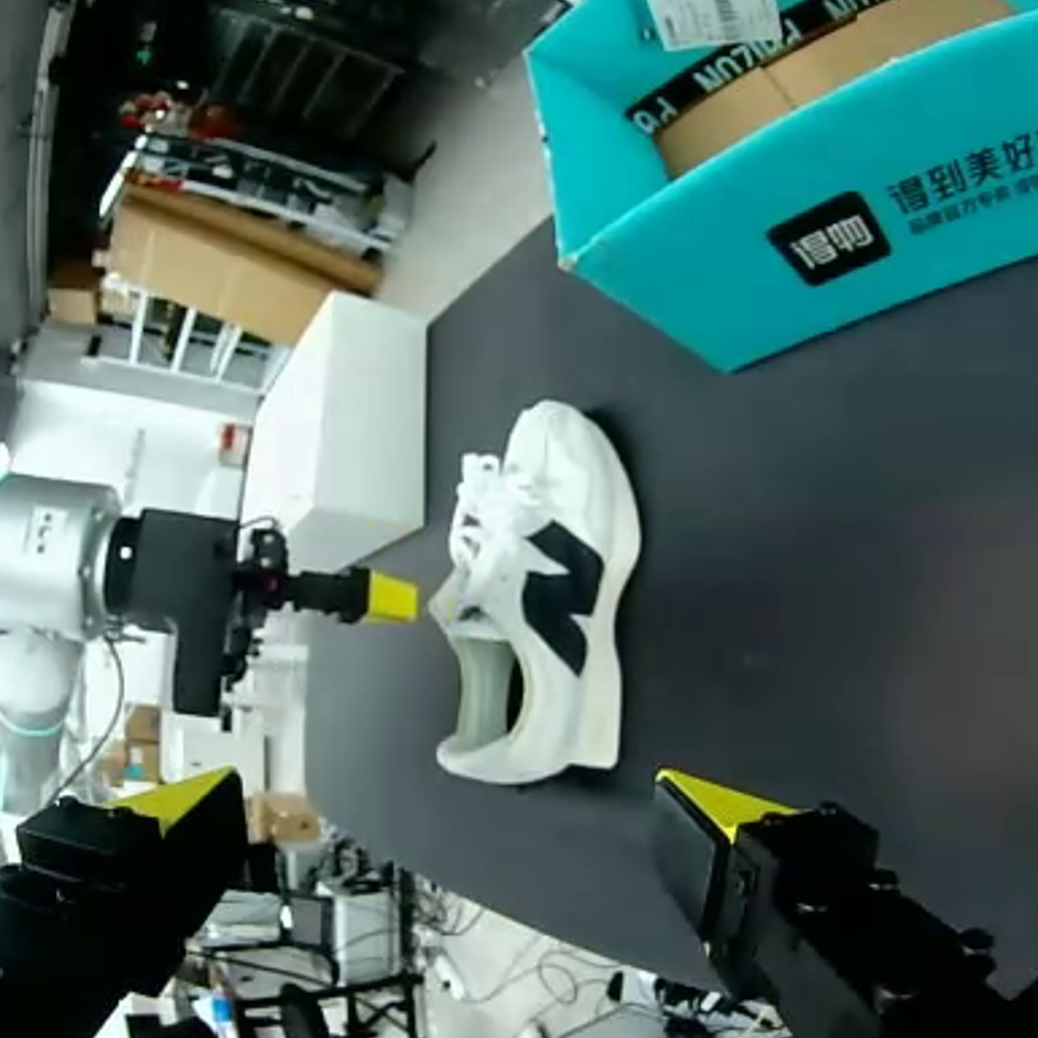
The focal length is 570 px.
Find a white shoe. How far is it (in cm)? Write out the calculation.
Location: (545, 516)
Opposite edges: (445, 584), (617, 602)
Size in the image = √((617 − 445)² + (602 − 584)²) = 173 px
Physical size ≈ 12.1 cm
Depth = focal length × physical size / size in the image = 570 × 12.1 / 173 = 39.9 cm
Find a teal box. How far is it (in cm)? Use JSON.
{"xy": [858, 206], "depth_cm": 17.1}
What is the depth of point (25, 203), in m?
2.653
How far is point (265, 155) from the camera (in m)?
2.577
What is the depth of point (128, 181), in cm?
231.5
